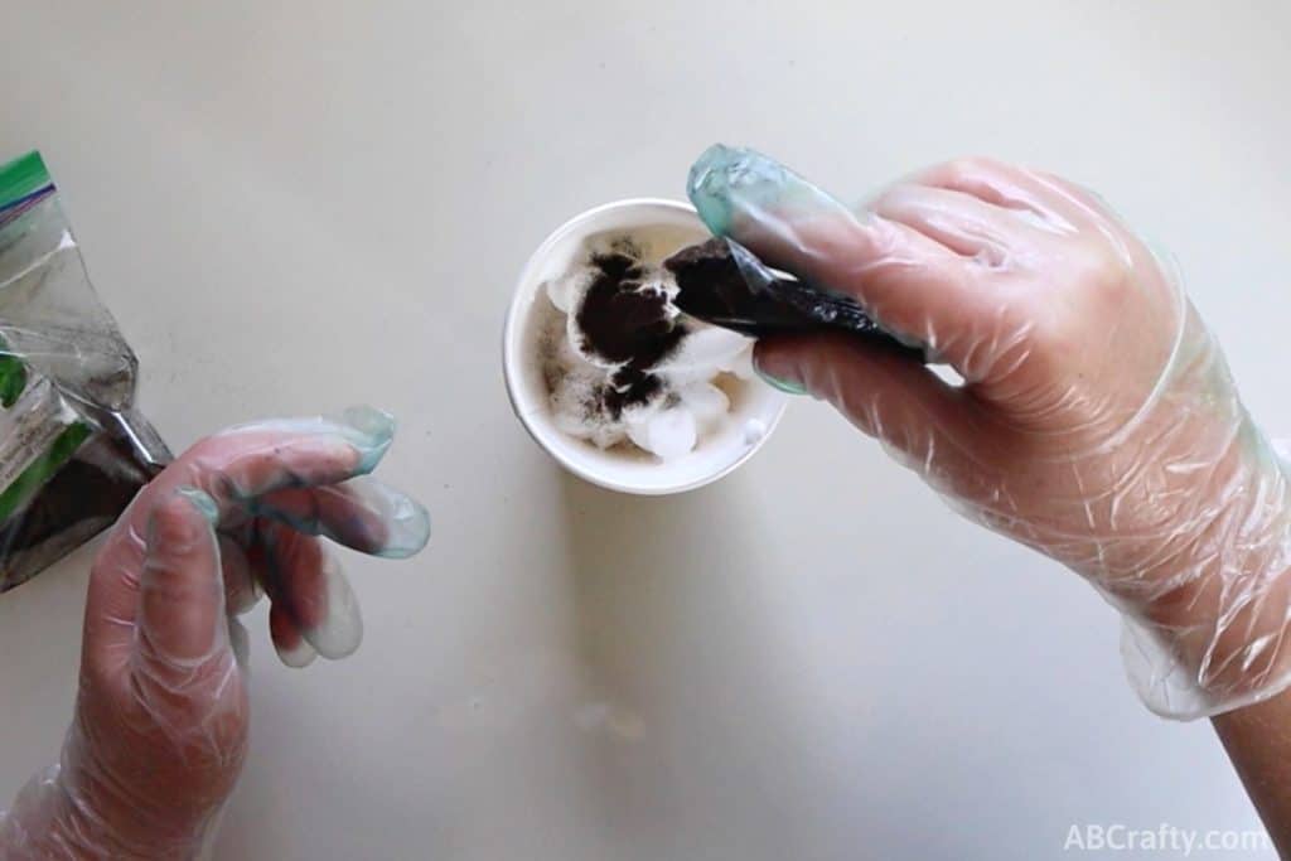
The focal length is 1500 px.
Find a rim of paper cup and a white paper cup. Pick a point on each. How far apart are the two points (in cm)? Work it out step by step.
Rim of paper cup: pixel (541, 415), depth ≈ 49.3 cm
White paper cup: pixel (536, 392), depth ≈ 49.6 cm
Gap across the image ≈ 0.8 cm
Depth gap = 49.6 − 49.3 = 0.3 cm
Straight-line distance = √(gap across the image² + depth gap²) = √(0.8² + 0.3²) = 0.9 cm
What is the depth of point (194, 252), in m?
0.557
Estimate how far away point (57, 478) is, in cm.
53.6
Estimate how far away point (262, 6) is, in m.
0.559
